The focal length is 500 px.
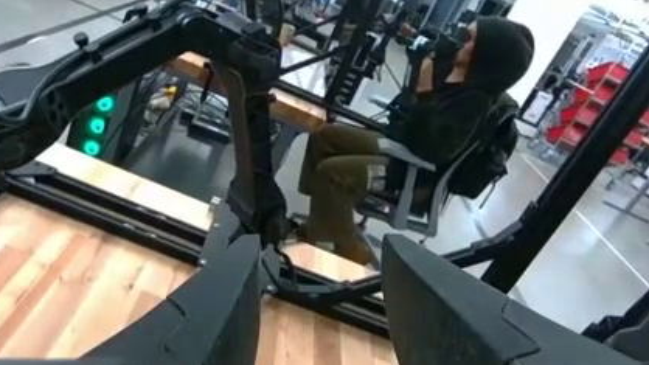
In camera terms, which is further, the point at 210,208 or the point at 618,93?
the point at 210,208

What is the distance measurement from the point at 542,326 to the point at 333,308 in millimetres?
749

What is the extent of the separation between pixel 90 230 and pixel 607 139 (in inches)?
28.37

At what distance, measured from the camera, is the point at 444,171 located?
7.172 ft

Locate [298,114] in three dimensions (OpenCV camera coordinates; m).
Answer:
(-0.096, -0.245, 1.799)

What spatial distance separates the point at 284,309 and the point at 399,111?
56.95 inches

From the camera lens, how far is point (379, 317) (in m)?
0.827

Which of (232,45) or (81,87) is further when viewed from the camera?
(232,45)

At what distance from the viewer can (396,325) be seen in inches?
3.83

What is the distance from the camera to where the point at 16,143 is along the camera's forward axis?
0.377 metres

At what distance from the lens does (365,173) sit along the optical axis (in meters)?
2.229

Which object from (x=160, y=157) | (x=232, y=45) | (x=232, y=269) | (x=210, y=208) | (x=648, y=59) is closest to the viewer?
(x=232, y=269)

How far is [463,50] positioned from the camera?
6.244 ft

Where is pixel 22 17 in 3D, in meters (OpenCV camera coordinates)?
(-2.346, -1.280, 3.665)

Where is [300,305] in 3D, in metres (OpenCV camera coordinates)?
(-0.039, 0.191, 0.790)

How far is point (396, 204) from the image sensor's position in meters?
2.213

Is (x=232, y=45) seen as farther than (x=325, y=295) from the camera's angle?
No

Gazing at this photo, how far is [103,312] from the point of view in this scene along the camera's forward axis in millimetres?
602

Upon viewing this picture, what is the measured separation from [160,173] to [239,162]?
1.909 m

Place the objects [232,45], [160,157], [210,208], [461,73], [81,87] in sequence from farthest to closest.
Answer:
[160,157]
[461,73]
[210,208]
[232,45]
[81,87]

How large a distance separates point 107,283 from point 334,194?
5.431ft

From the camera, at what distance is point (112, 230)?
2.406ft

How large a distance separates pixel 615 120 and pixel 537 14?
500.9 cm
